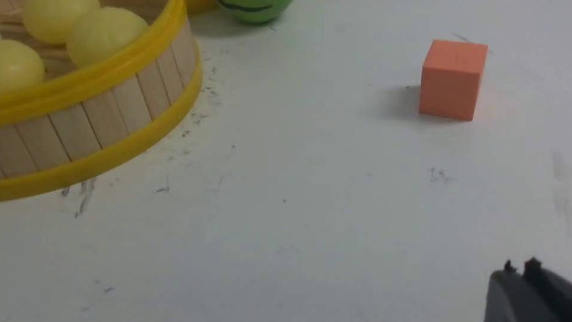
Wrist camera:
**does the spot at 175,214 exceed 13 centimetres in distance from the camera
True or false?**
True

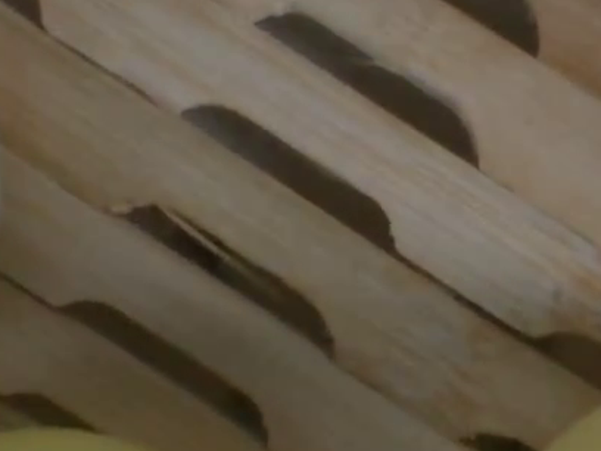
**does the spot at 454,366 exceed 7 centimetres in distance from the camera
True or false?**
True

